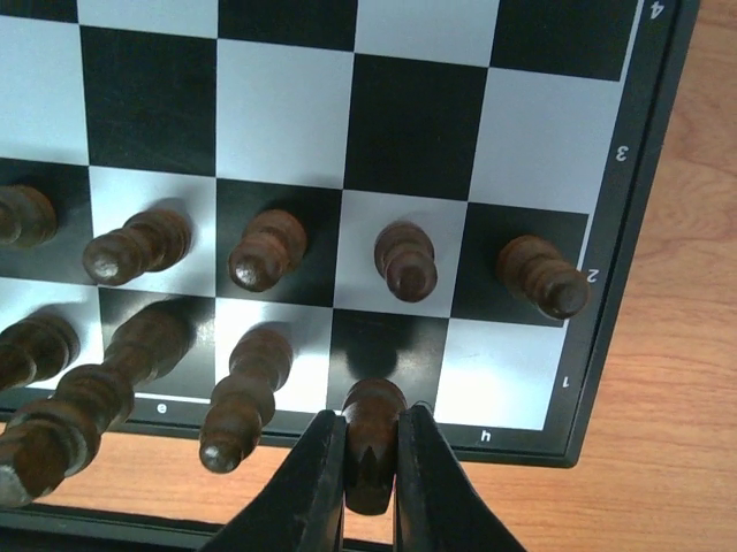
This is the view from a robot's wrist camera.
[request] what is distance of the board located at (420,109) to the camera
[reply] It's roughly 0.107 metres from the lens.
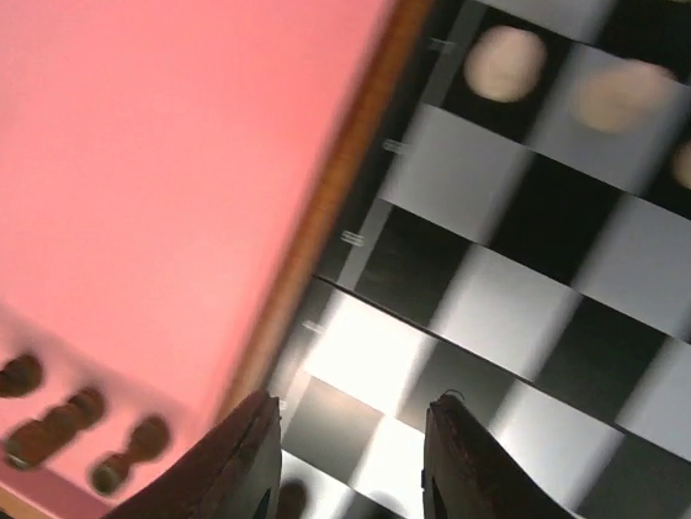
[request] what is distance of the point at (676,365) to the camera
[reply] It's roughly 0.140 metres from the lens.
